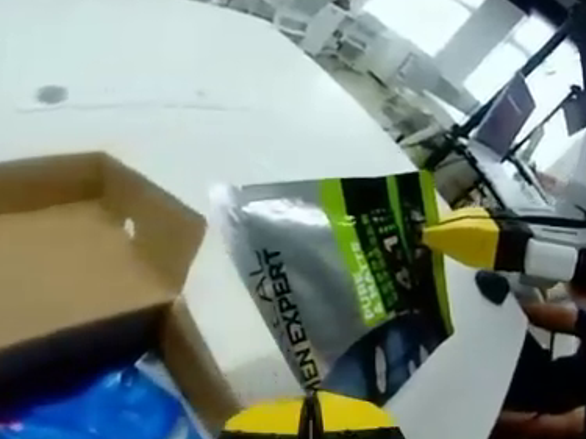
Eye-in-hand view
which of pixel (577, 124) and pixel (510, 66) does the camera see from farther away Pixel (510, 66).
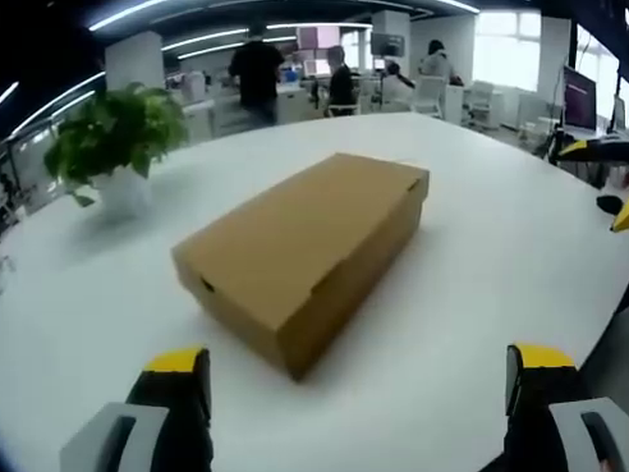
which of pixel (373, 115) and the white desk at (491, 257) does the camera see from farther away Pixel (373, 115).
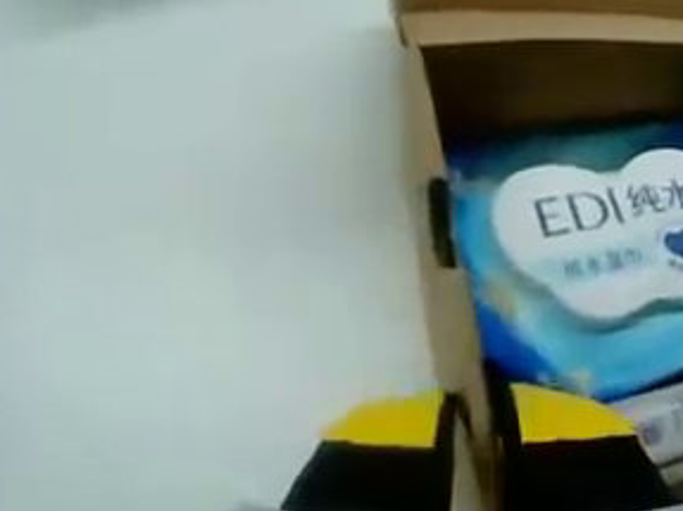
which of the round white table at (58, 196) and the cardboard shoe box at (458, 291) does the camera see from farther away The round white table.
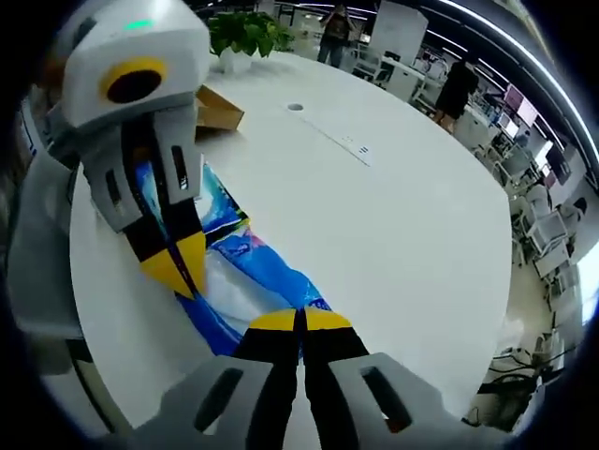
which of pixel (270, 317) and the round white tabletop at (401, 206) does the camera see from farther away The round white tabletop at (401, 206).
